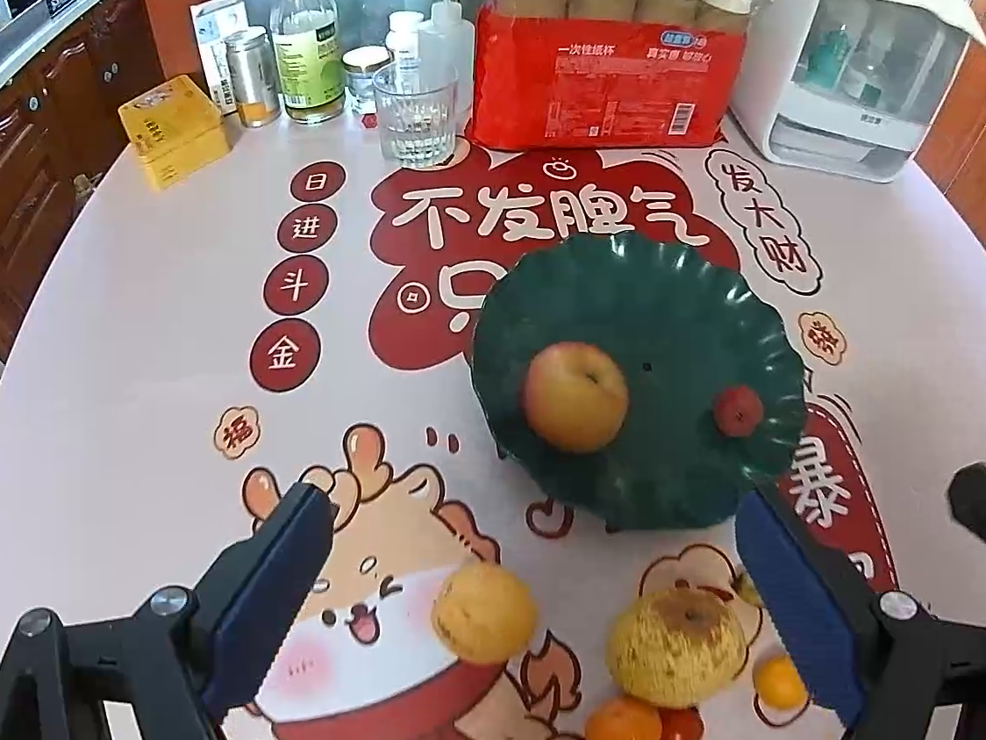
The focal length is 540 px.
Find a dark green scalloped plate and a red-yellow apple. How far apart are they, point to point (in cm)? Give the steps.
Dark green scalloped plate: at (684, 329), depth ≈ 39.6 cm
Red-yellow apple: at (572, 392), depth ≈ 29.8 cm
Gap across the image ≈ 10.1 cm
Depth gap = 39.6 - 29.8 = 9.8 cm
Distance = √(gap across the image² + depth gap²) = √(10.1² + 9.8²) = 14.1 cm
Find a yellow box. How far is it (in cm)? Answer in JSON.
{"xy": [177, 111], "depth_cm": 46.8}
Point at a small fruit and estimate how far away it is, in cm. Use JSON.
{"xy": [625, 729], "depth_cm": 21.3}
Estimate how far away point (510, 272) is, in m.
0.39
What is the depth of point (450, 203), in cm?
47.0
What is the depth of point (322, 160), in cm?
49.7
